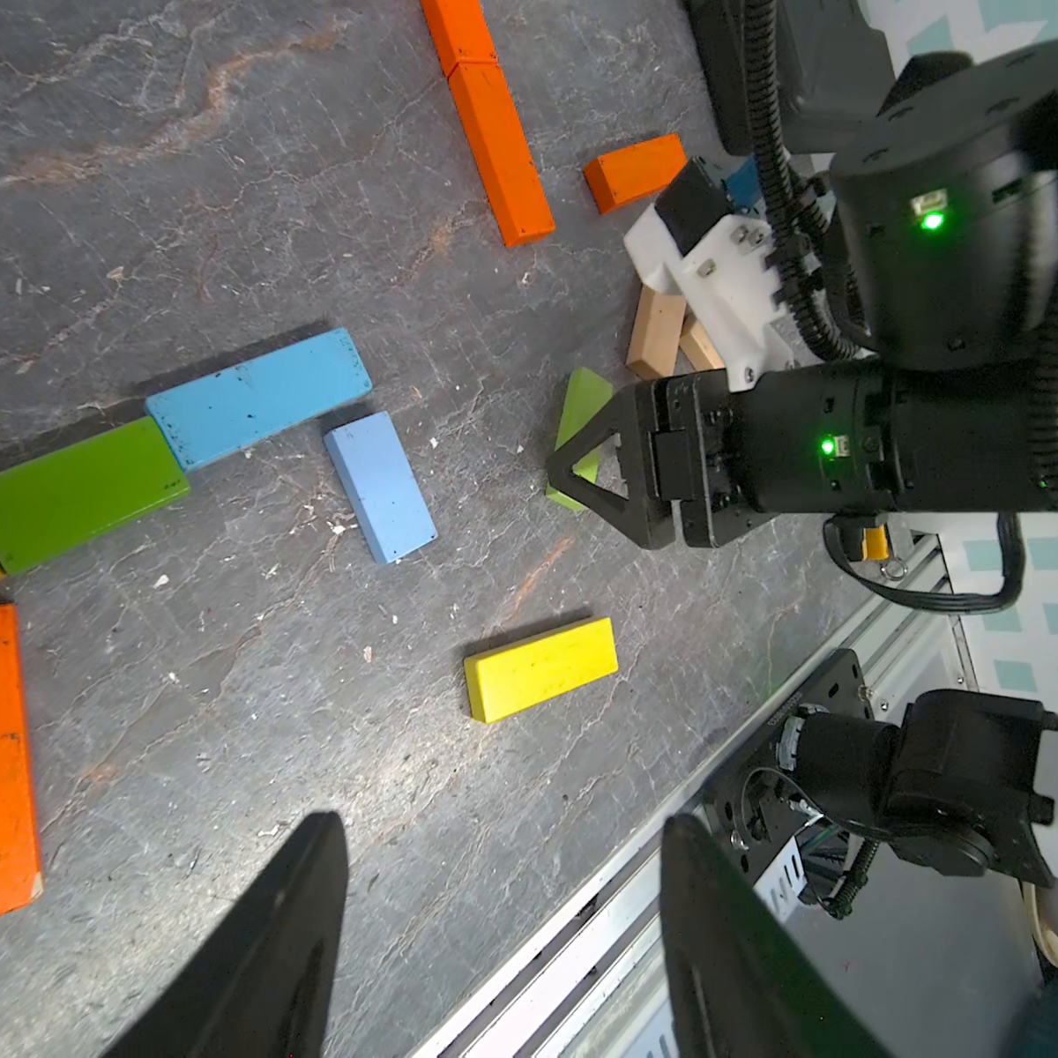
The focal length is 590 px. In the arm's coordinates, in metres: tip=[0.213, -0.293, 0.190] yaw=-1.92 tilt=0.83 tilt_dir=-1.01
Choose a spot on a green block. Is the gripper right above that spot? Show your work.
Green block: at (82, 490)
Spot straight below the gripper: (257, 707)
Gap right in the picture ≈ -0.064 m
Gap up in the picture ≈ 0.074 m
Picture right, in the arm's axes = (cos(yaw), sin(yaw)) = (cos(-1.92), sin(-1.92)) = (-0.342, -0.940)
Picture up, in the arm's axes = (-sin(yaw), cos(yaw)) = (0.940, -0.342)
Move = gap right · picture right + gap up · picture up = -0.064 · (-0.342, -0.940) + 0.074 · (0.940, -0.342) = (0.091, 0.035) m
Target = tip + move = (0.213, -0.293) + (0.091, 0.035) = (0.304, -0.258) m
Distance to move = √(0.091² + 0.035²) = 0.097 m
Lined up (within 0.02 m)? 0.097 ≥ 0.02, so no
